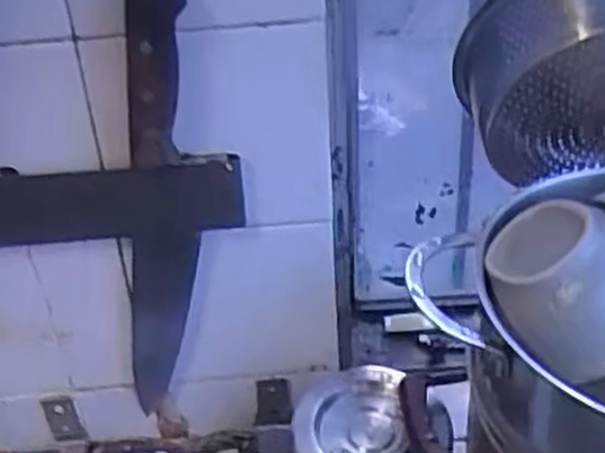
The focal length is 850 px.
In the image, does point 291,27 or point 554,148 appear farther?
point 554,148

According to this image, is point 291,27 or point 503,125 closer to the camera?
point 291,27

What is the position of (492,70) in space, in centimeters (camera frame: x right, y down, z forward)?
(12.9, -10.6, 57.7)

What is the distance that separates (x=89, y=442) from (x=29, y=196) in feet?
0.840

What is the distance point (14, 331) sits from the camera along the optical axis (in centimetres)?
63.0

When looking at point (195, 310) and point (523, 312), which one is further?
point (195, 310)

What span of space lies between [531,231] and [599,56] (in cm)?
11.7

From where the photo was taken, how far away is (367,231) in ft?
2.503

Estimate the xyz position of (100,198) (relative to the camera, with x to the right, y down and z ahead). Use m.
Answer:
(-0.135, -0.018, 0.562)

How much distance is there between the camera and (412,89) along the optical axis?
2.238 ft

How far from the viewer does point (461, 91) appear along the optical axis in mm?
665

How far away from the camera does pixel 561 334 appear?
50.8 cm

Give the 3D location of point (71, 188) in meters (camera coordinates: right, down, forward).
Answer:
(-0.153, -0.025, 0.556)

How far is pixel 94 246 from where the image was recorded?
1.947 feet

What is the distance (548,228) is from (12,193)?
34.6 cm

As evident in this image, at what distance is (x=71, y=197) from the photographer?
561 mm

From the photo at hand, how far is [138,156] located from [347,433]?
24.2cm

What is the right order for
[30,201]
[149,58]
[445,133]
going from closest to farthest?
[149,58] < [30,201] < [445,133]

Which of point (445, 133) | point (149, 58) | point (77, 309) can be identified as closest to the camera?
point (149, 58)

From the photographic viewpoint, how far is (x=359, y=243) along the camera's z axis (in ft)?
2.496

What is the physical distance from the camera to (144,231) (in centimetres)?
58.4

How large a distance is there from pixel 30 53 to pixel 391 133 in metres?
0.316

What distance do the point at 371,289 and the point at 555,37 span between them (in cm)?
32.7
